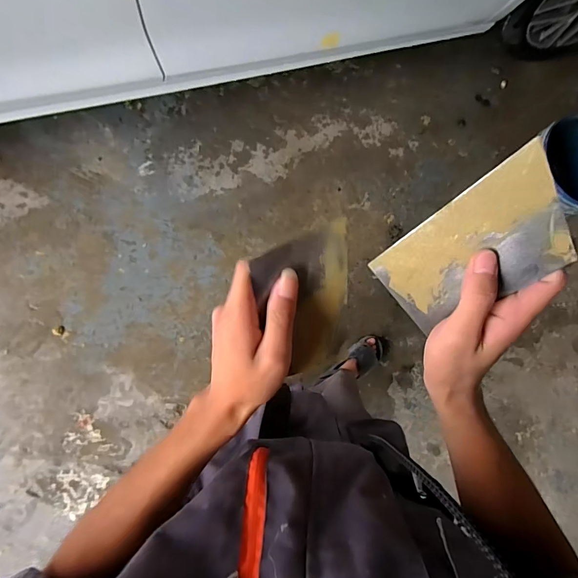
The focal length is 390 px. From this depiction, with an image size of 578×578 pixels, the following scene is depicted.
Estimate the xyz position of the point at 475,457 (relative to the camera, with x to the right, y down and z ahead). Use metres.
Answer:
(0.151, 0.137, 0.291)

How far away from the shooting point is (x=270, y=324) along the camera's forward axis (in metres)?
0.278

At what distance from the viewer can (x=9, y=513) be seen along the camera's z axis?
1.199m

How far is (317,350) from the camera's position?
31.7cm

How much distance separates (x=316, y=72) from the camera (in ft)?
4.743

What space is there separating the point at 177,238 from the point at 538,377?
139.6 centimetres

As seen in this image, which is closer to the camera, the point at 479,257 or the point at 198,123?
the point at 479,257

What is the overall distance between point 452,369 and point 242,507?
0.582 ft

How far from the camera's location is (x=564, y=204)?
3.709ft

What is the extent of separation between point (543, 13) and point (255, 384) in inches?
65.39

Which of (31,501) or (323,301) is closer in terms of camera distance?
(323,301)

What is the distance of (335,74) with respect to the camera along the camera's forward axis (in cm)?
145.1

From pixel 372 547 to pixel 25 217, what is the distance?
144.5cm

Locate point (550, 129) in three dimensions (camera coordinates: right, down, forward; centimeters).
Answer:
(78.9, -47.7, 112.2)

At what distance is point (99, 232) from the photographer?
52.01 inches

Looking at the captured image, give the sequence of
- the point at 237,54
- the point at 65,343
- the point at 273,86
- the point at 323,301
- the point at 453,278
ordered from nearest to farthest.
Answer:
the point at 453,278 → the point at 323,301 → the point at 237,54 → the point at 65,343 → the point at 273,86

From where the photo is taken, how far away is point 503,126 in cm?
153.2

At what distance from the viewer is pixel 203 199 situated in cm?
135.4

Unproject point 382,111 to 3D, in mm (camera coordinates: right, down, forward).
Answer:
(355, -655, 1451)

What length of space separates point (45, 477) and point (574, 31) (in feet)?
7.687

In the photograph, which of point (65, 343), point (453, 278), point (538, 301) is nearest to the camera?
point (538, 301)

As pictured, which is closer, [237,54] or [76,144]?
[237,54]

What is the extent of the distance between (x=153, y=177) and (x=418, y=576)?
1356 millimetres
